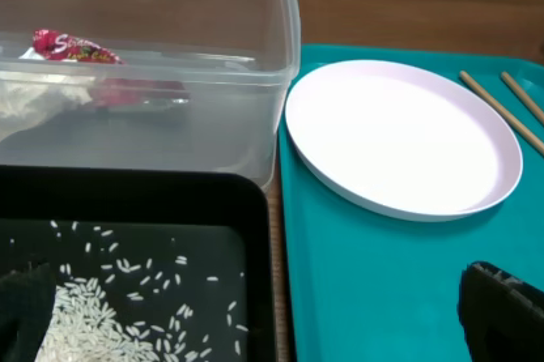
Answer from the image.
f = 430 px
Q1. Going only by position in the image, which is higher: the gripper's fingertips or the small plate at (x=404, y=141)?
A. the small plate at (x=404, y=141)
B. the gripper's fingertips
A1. A

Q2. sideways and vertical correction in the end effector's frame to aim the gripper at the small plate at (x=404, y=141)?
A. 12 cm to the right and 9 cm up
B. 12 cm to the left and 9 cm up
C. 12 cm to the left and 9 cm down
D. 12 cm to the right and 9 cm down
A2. D

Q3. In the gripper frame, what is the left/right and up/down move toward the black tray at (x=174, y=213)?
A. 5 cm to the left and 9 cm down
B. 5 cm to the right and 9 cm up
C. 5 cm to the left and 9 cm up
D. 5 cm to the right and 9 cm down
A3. A

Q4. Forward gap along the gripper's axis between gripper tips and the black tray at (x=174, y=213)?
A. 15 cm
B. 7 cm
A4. A

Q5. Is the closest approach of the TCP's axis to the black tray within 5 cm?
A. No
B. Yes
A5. A

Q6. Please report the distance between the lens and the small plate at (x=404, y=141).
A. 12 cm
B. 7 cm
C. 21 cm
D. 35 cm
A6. D

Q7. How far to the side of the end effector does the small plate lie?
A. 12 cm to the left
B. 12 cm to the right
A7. B

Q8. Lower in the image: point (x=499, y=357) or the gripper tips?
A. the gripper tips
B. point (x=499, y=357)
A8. B

